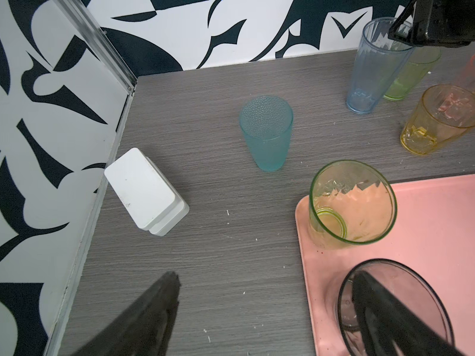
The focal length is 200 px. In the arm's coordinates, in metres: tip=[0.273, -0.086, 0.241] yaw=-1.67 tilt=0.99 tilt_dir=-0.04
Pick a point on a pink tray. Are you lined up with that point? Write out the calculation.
Pink tray: pixel (465, 246)
Where the gripper would land if it went straight down: (275, 290)
Error right in the picture: about 0.284 m
Error up in the picture: about 0.049 m
Picture right, in the arm's axes = (cos(yaw), sin(yaw)) = (cos(-1.67), sin(-1.67)) = (-0.099, -0.995)
Picture up, in the arm's axes = (-sin(yaw), cos(yaw)) = (0.995, -0.099)
Move = error right * picture right + error up * picture up = 0.284 * (-0.099, -0.995) + 0.049 * (0.995, -0.099) = (0.021, -0.287) m
New position = tip + move = (0.273, -0.086) + (0.021, -0.287) = (0.294, -0.373) m
Length of the move = sqrt(0.021^2 + (-0.287)^2) = 0.288 m
Lined up (within 0.02 m)? 0.288 >= 0.02, so no
